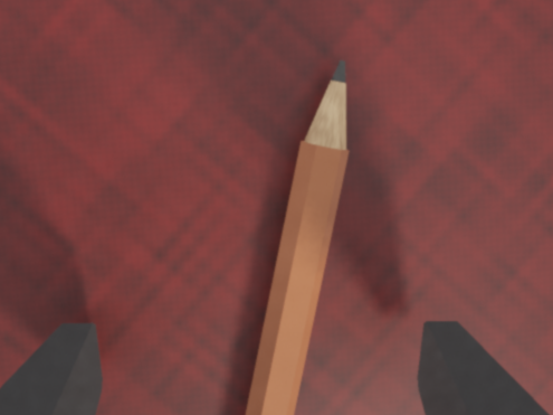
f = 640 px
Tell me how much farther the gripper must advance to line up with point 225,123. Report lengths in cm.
2.0 cm
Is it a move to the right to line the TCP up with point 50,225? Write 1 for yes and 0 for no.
0
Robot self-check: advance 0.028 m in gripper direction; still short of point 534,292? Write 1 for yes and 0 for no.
0
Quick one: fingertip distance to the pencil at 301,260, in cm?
2.0 cm
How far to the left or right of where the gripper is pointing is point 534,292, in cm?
right: 5.8 cm
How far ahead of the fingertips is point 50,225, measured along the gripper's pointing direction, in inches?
0.5 in
